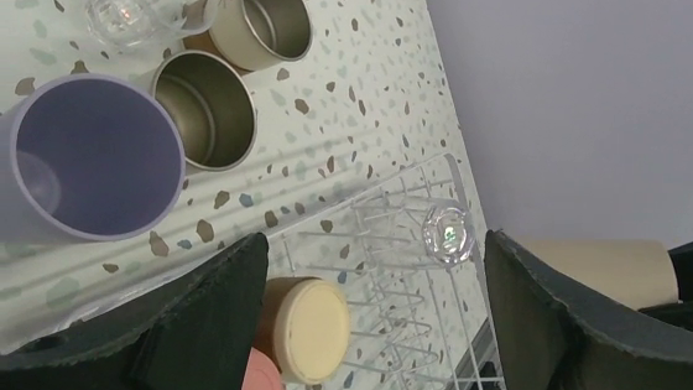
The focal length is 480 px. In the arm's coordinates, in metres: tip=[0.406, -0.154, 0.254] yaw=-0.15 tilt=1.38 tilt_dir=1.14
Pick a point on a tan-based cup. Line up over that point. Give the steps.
Tan-based cup: pixel (276, 30)
Where the gripper would land: (30, 290)
Gap right in the picture ≈ 0.113 m
Gap up in the picture ≈ 0.231 m
Picture right, in the arm's axes = (cos(yaw), sin(yaw)) = (cos(-0.15), sin(-0.15)) = (0.989, -0.149)
Picture up, in the arm's axes = (-sin(yaw), cos(yaw)) = (0.149, 0.989)
Move = gap right × picture right + gap up × picture up = 0.113 × (0.989, -0.149) + 0.231 × (0.149, 0.989) = (0.146, 0.212) m
New position = tip + move = (0.406, -0.154) + (0.146, 0.212) = (0.552, 0.058) m
Distance to move = √(0.146² + 0.212²) = 0.257 m
Lined up before moving (within 0.02 m)? 0.257 ≥ 0.02, so no
